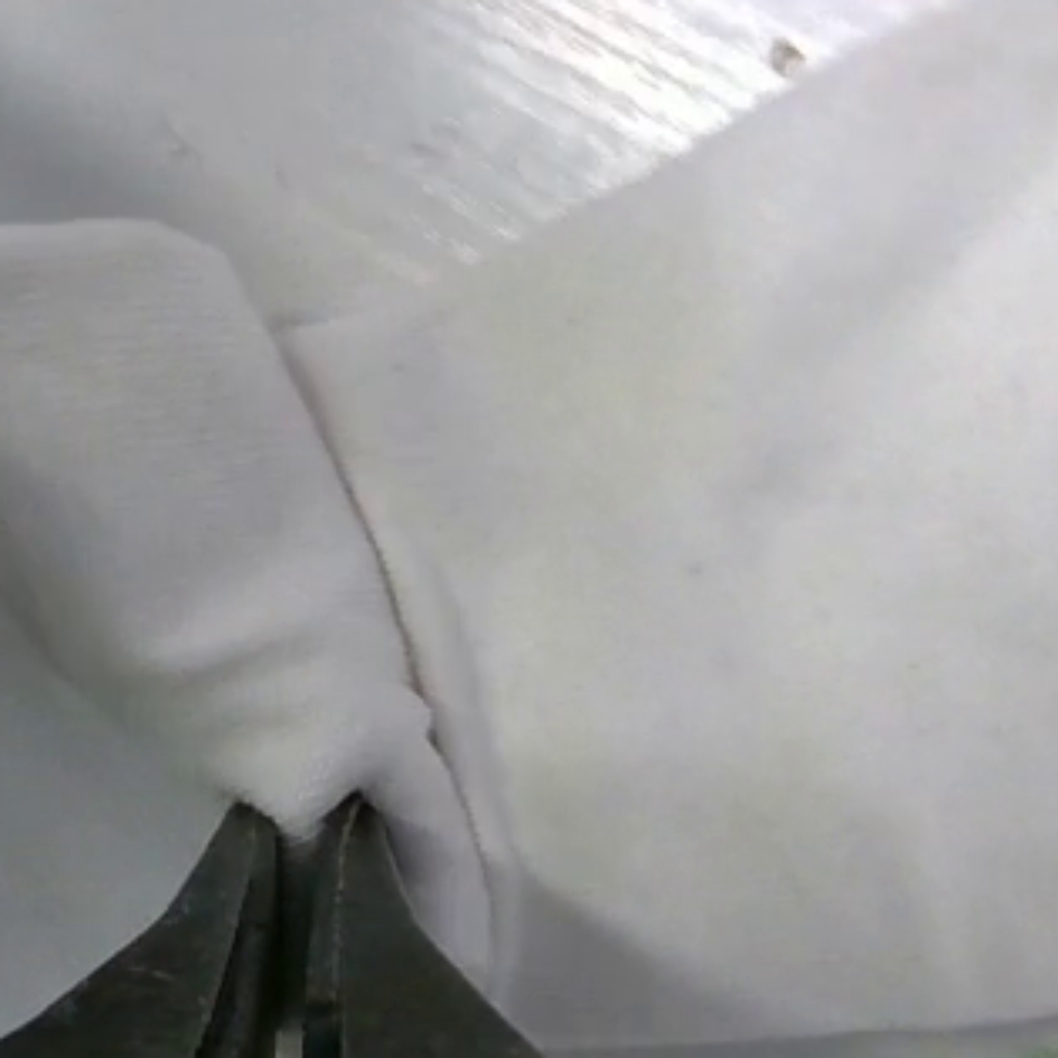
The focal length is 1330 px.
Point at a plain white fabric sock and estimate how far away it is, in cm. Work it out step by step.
Location: (871, 545)
Edges: (650, 184), (844, 1028)
Size in the image = sqrt((844 - 650)^2 + (1028 - 184)^2) = 866 px
Physical size ≈ 9.0 cm
Depth = focal length * physical size / size in the image = 1330 * 9.0 / 866 = 13.8 cm
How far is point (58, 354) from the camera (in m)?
0.132
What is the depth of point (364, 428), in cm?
15.6
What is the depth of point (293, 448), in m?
0.148
